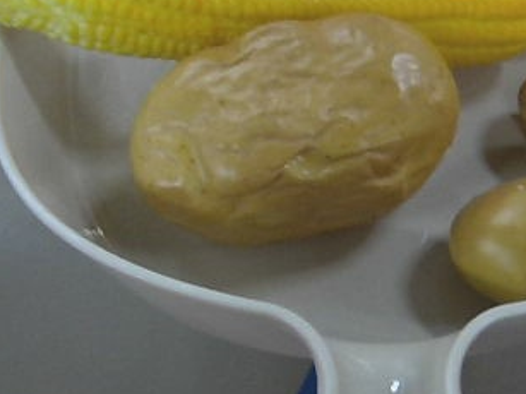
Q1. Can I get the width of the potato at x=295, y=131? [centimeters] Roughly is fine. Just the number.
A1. 5

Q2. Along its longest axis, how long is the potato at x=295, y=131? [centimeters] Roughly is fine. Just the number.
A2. 8

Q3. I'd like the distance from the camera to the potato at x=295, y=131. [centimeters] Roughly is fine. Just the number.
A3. 19

